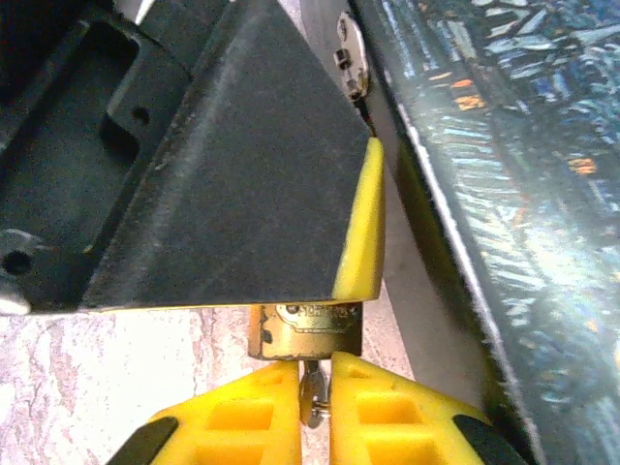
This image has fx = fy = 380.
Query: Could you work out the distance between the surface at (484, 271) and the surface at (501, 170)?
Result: 2.1 centimeters.
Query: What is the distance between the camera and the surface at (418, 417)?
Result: 6.7 centimeters.
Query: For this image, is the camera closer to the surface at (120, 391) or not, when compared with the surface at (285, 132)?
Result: No.
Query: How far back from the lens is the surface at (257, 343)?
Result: 8.7 centimeters.
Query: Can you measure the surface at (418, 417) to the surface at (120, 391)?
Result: 12.0 centimeters.
